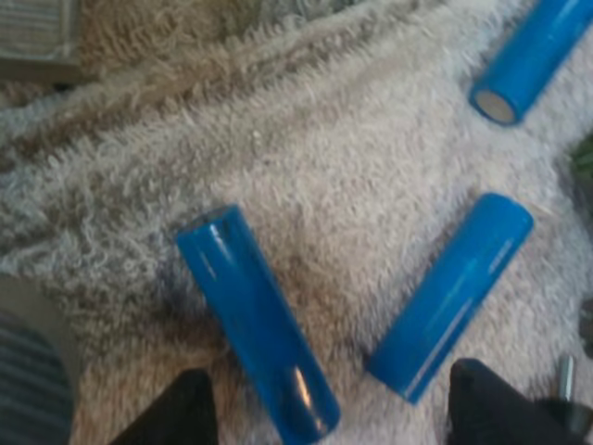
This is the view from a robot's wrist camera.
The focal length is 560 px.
Between the surface at x=92, y=226 and the blue cells near x=255, y=321, the distance is 46 mm.
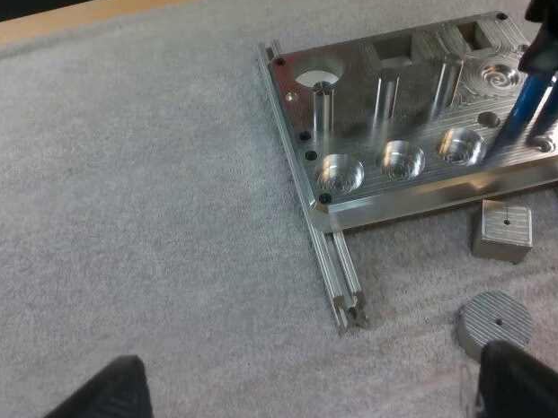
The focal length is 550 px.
Between the fixture near x=414, y=120 and the surface at x=215, y=367, the distance is 263 mm.
